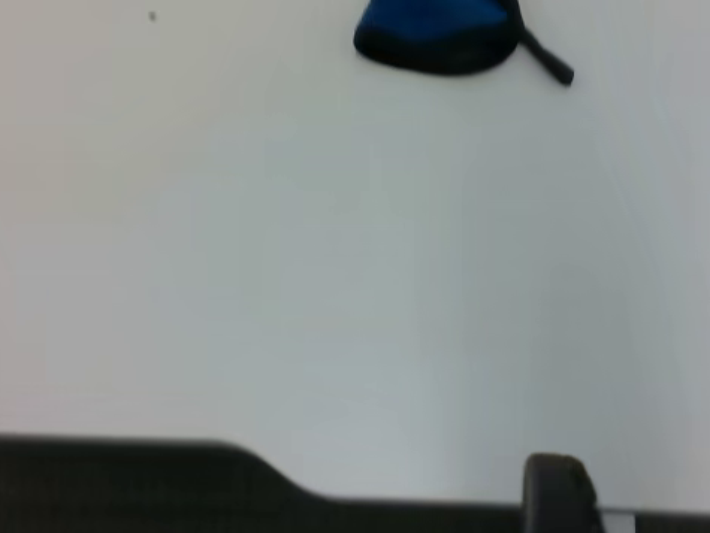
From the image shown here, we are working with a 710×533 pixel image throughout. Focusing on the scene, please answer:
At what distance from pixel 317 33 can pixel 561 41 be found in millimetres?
137

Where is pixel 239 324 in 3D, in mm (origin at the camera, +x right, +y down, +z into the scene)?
(-58, 30, 465)

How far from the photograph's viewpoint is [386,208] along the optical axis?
0.481 meters

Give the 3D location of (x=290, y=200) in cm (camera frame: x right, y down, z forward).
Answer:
(-3.4, -3.5, 48.6)

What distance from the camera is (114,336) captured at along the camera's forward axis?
0.468 metres

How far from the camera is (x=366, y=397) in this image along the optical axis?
1.470 ft

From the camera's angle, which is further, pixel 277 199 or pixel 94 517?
pixel 94 517

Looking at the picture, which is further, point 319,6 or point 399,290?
point 319,6

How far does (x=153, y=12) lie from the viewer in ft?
1.735

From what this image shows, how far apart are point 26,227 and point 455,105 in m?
0.238

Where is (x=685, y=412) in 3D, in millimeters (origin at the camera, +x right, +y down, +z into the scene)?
(159, 71, 435)

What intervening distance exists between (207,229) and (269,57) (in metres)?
0.107

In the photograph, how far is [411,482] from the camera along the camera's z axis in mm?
433

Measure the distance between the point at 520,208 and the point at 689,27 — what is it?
145 mm

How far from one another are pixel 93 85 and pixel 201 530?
0.699 metres

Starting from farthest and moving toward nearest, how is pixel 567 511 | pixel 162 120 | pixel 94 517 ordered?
pixel 94 517, pixel 162 120, pixel 567 511

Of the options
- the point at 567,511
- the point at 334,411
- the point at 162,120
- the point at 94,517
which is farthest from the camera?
the point at 94,517

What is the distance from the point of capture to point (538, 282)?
461 mm

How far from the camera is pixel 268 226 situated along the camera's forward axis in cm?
48.2

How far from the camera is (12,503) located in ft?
3.627

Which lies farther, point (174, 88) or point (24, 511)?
point (24, 511)

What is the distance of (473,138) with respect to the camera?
0.491m

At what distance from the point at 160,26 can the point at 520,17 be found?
0.204 meters
